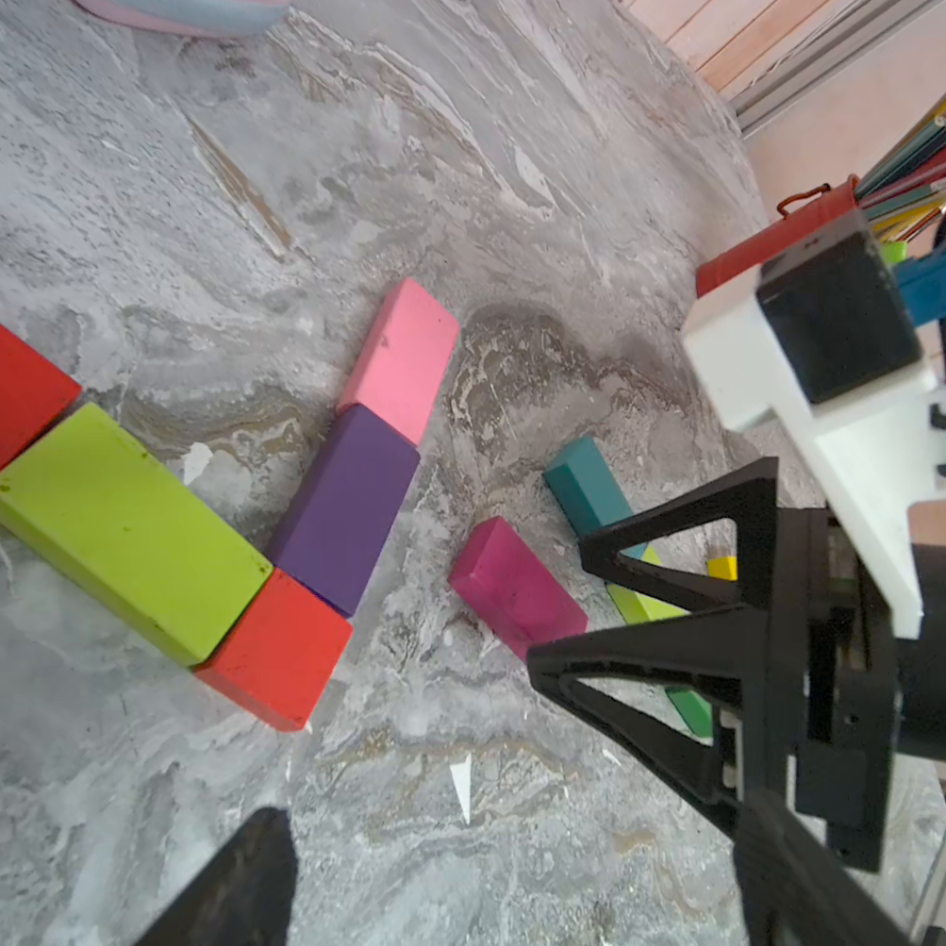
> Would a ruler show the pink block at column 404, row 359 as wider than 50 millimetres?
No.
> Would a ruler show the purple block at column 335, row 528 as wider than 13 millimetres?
Yes.
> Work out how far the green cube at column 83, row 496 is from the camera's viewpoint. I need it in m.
0.148 metres.
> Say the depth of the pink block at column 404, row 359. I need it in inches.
9.1 inches.
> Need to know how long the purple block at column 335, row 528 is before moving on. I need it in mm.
57 millimetres.
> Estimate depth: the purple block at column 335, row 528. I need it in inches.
7.5 inches.
